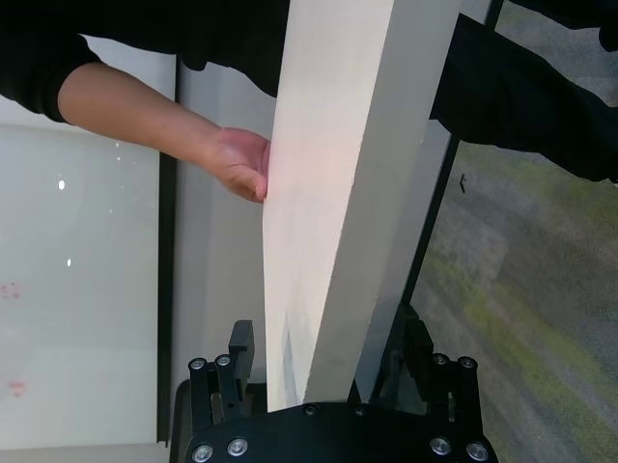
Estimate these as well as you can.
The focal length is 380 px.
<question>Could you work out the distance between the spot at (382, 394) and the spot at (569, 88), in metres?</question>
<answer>About 1.566 metres</answer>
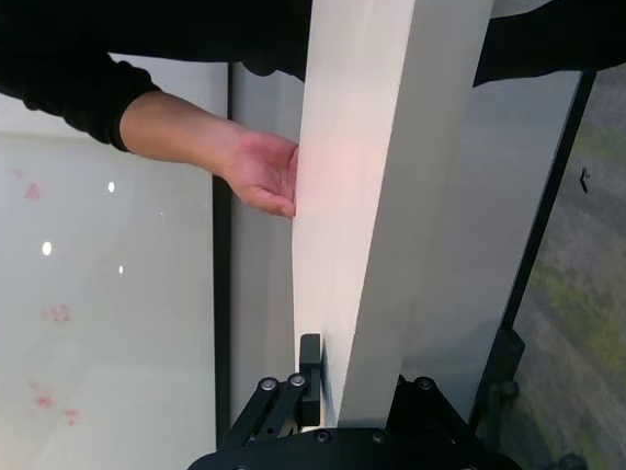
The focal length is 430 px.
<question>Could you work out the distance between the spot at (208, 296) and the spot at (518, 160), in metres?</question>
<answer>About 1.057 metres</answer>
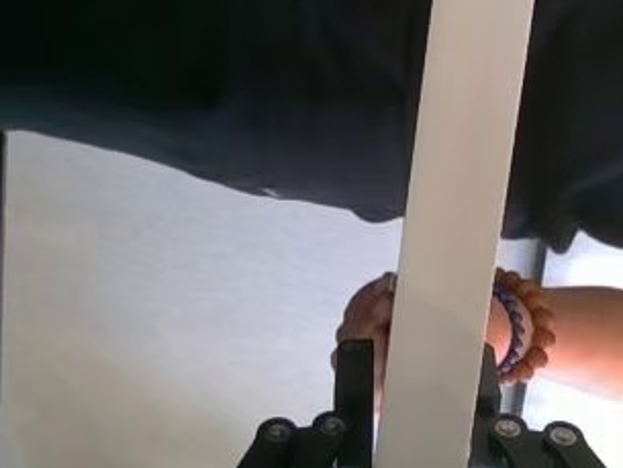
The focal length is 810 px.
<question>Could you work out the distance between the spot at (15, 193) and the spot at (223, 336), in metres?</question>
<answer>About 0.459 metres</answer>
